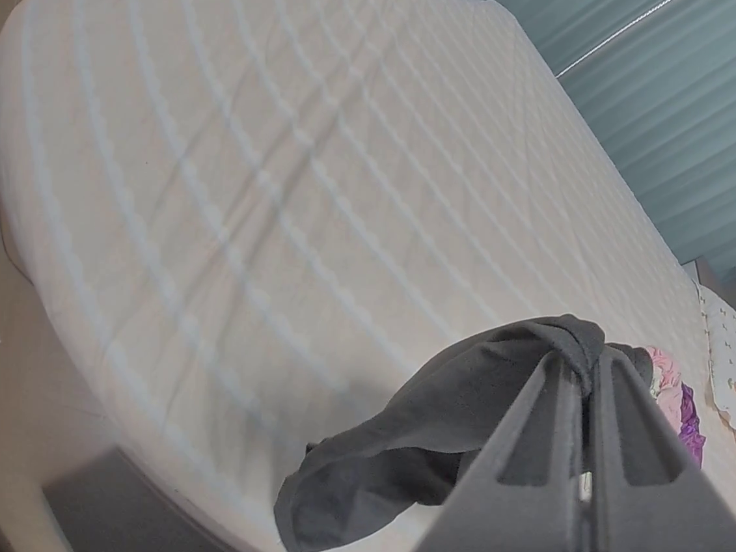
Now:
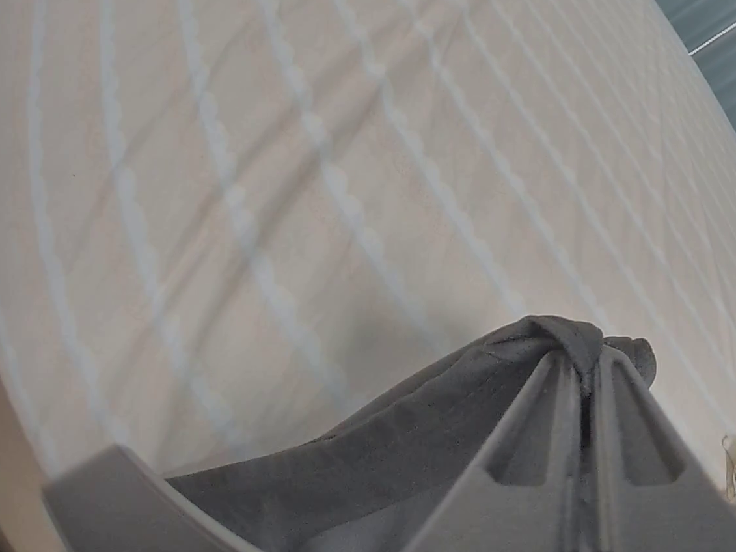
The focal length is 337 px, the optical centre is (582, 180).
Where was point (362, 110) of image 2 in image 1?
[329, 127]
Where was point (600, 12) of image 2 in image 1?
[478, 48]
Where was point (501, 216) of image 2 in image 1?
[416, 191]
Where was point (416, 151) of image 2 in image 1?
[363, 152]
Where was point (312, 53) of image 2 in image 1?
[293, 90]
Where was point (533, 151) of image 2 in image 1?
[433, 152]
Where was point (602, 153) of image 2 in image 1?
[480, 154]
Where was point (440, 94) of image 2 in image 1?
[373, 116]
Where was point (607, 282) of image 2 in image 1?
[488, 235]
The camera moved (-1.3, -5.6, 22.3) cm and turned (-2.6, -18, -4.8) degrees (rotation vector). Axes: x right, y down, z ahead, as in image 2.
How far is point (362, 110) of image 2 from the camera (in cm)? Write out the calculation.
Same point in image 1: (329, 127)
Lens distortion: too large to triangulate
Depth ≈ 25.6 cm
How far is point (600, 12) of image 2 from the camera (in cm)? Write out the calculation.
Same point in image 1: (478, 48)
Lens distortion: too large to triangulate
Depth ≈ 69.3 cm
